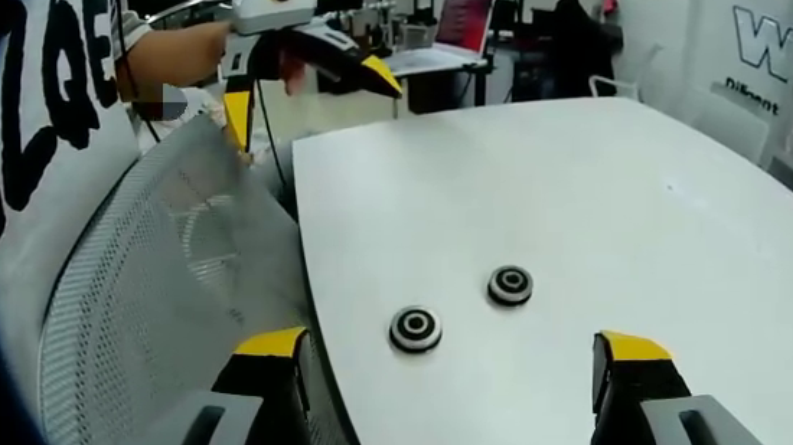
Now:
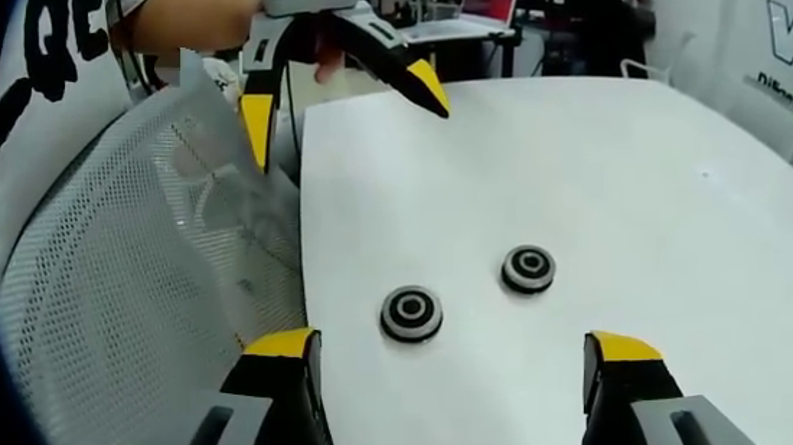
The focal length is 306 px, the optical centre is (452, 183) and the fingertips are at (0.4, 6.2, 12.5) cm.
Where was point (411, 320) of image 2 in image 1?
[416, 334]
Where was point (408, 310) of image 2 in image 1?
[413, 326]
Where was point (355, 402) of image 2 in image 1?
[375, 407]
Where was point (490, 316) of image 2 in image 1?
[480, 327]
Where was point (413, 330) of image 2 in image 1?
[418, 342]
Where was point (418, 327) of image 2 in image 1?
[422, 340]
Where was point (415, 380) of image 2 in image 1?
[422, 387]
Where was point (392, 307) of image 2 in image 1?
[400, 324]
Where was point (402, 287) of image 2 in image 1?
[407, 307]
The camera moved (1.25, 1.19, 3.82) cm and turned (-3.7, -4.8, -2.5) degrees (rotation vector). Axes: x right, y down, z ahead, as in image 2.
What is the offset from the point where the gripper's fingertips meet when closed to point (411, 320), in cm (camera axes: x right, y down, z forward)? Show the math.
In image 1: (416, 334)
Lens distortion: too large to triangulate
Estimated depth ≈ 18.6 cm
Right of the camera ≈ -2.7 cm
Down from the camera ≈ 9.0 cm
Offset = (right, down, depth) − fingertips = (-2.7, 9.0, 18.6) − (0.4, 6.2, 12.5) = (-3.1, 2.8, 6.1) cm
Between the fingers? no
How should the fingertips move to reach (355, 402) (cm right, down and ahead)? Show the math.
In image 1: (375, 407)
Lens distortion: noticeable, but triangulation still works here
Without the rotation = (375, 407) rotated by (3.7, 4.8, 2.5) degrees = (396, 372)
Parallax in x = 396 − 355 = 41 px
Pixels from centre = 396 − 452 = -56 px
Depth = (focal length × move right − pixels from centre × move ahead) ÷ parallax = (306 × 1.25 − (-56) × 3.82) ÷ 41 = (382.5 − (-213.92)) ÷ 41 = 596.42 ÷ 41 = 14.5 cm
Right of the camera ≈ -5.9 cm
Down from the camera ≈ 13.4 cm
Offset = (right, down, depth) − fingertips = (-5.9, 13.4, 14.5) − (0.4, 6.2, 12.5) = (-6.3, 7.2, 2.0) cm
Between the fingers? no
